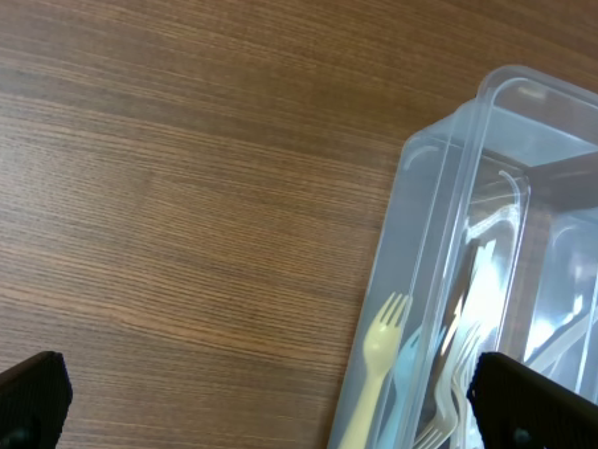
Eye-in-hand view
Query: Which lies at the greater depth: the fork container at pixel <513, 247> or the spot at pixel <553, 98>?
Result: fork container at pixel <513, 247>
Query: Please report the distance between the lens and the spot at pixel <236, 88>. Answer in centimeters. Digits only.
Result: 28.4
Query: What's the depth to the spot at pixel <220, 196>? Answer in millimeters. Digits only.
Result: 280
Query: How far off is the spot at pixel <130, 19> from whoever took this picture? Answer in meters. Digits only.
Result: 0.267
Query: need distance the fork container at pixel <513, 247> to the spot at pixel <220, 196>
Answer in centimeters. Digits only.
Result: 22.5
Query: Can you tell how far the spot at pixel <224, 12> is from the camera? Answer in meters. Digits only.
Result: 0.283
